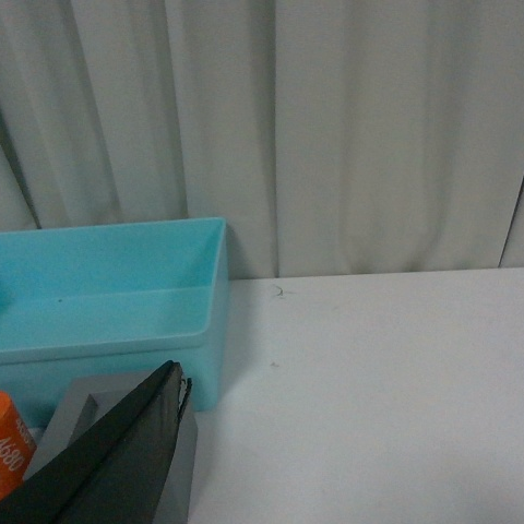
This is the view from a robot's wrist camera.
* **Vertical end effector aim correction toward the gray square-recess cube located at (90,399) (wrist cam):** down
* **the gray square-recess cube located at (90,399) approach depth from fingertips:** 16.2 centimeters
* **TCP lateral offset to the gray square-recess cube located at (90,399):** left by 17.5 centimeters
